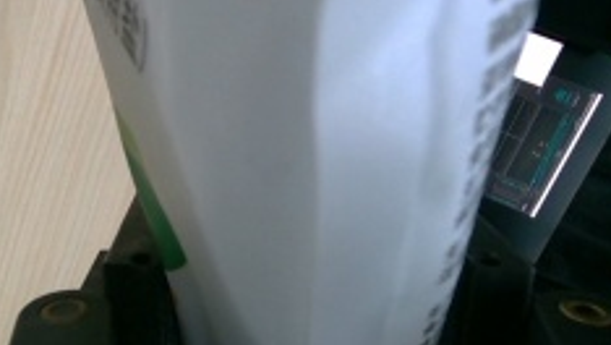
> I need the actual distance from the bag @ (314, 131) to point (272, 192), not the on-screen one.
9 mm
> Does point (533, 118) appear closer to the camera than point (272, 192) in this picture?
No
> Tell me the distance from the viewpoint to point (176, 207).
67 mm
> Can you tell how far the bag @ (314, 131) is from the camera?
52 mm
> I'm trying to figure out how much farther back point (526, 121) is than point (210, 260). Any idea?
1433 mm
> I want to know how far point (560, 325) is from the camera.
71 mm
